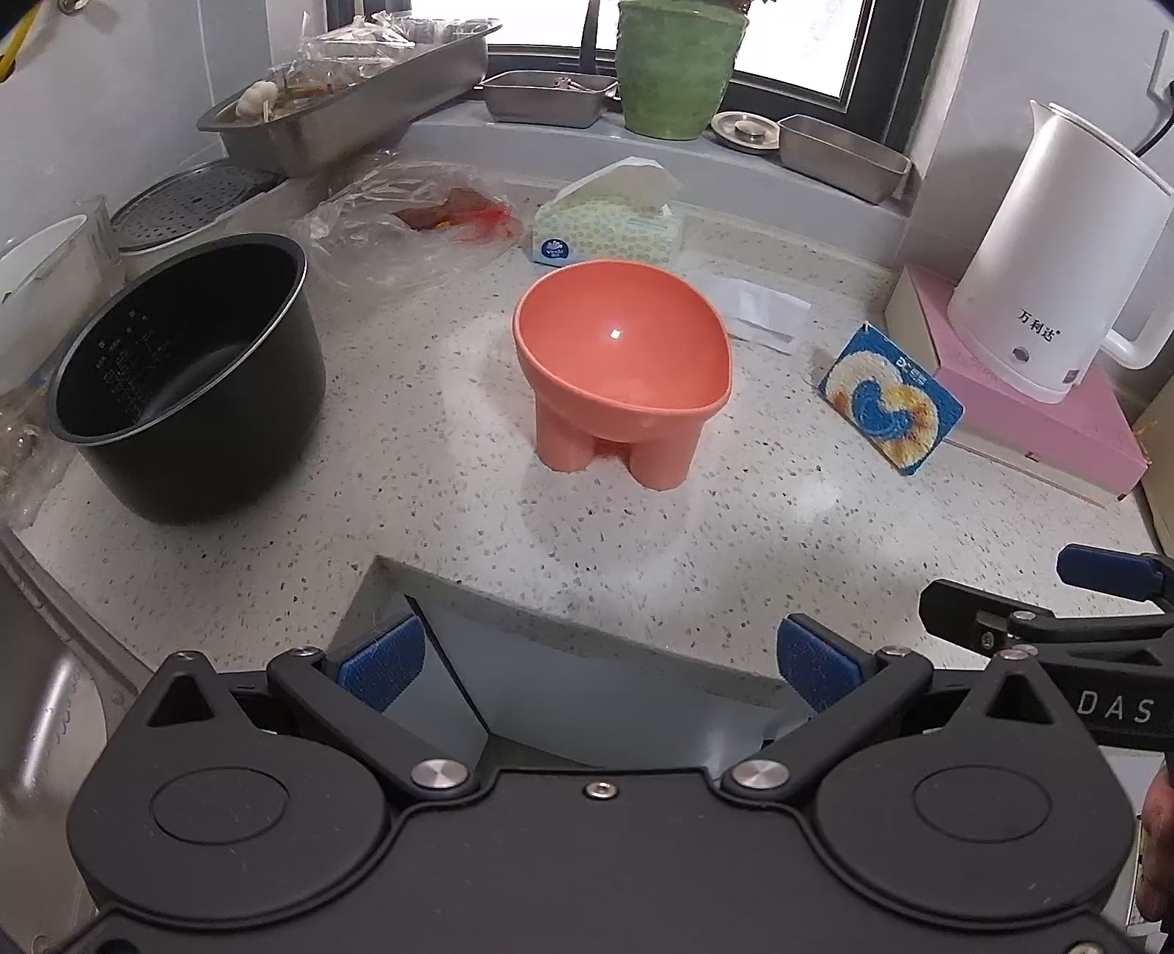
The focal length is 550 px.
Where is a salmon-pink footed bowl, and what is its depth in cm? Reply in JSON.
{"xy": [622, 360], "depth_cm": 33.6}
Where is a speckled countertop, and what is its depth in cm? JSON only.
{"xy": [734, 514], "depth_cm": 32.2}
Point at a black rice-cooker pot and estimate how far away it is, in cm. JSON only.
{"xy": [183, 374], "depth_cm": 34.9}
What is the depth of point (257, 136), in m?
0.397
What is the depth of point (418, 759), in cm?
6.2
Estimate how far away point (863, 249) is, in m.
0.459
